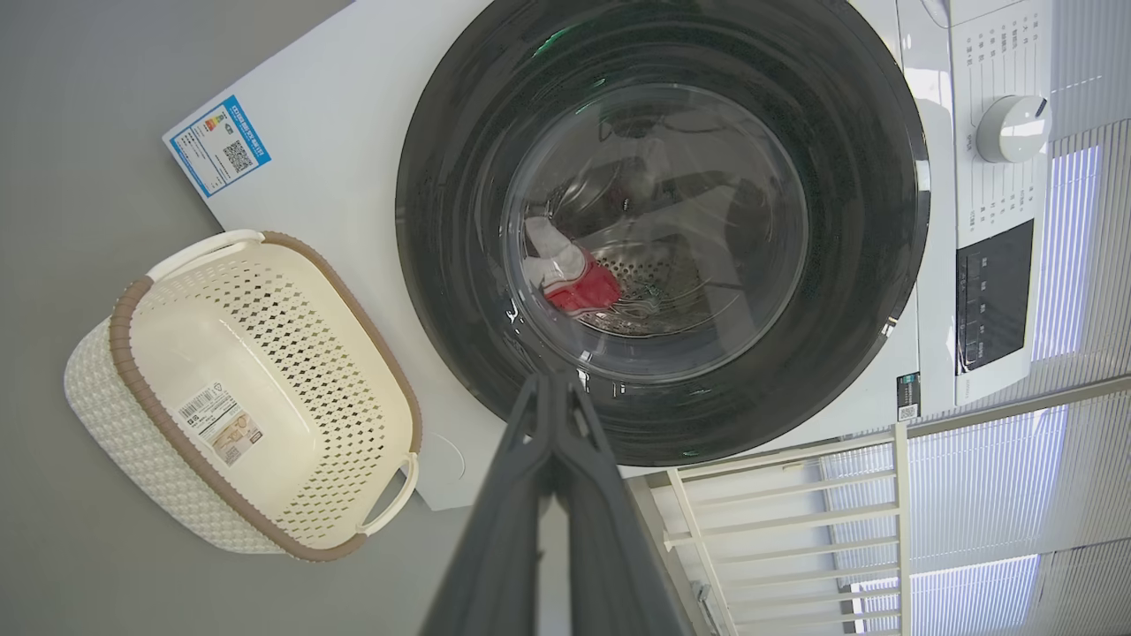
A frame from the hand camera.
Question: Before I pick it up, is the sticker near (222,153) wider than 34 mm? Answer yes or no.
Answer: Yes

Question: For the cream basket, is its width over 600 mm? Answer yes or no.
Answer: No

Question: How far do you reckon the sticker near (222,153) is from the washing machine near (685,201)? Measure in mm.
Answer: 464 mm

